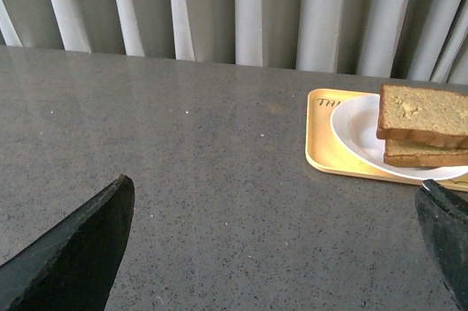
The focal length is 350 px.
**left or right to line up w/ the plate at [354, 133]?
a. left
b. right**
b

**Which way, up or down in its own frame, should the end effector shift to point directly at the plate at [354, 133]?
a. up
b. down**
b

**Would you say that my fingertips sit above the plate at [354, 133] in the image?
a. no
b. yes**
a

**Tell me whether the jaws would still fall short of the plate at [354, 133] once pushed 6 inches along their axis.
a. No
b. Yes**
b

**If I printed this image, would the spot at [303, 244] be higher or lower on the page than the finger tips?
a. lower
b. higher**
a

